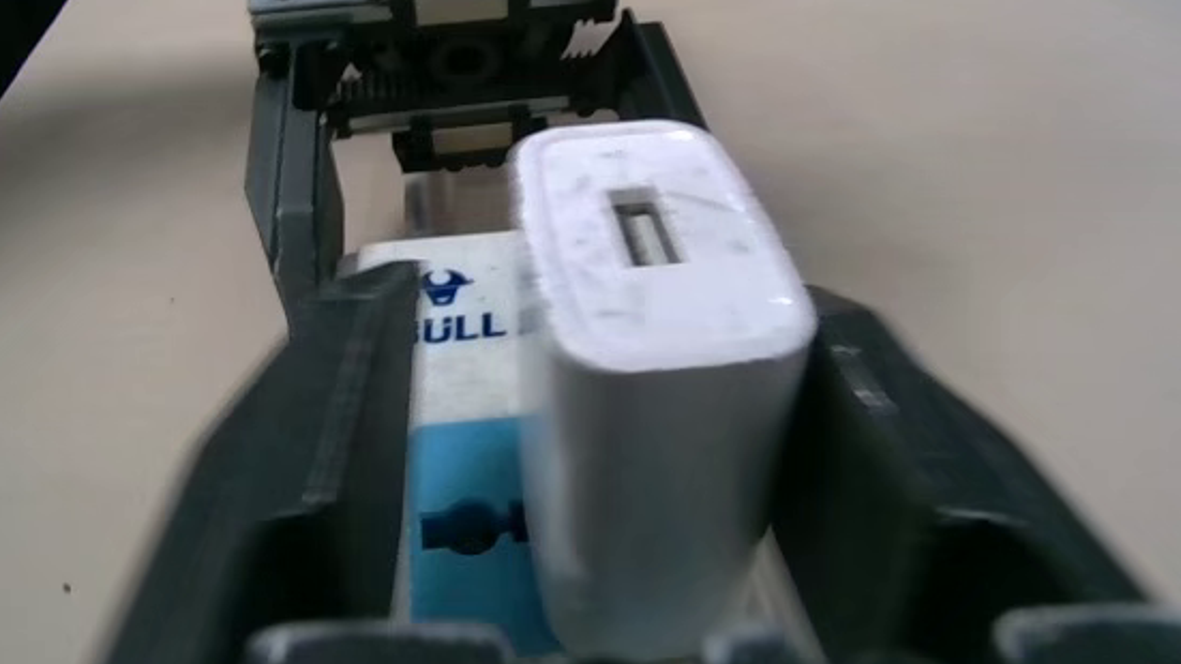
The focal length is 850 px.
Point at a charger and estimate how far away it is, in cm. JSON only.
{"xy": [659, 365], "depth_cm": 7.0}
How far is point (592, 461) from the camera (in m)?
0.077
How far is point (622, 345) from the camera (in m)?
0.071
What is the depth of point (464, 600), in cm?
9.6
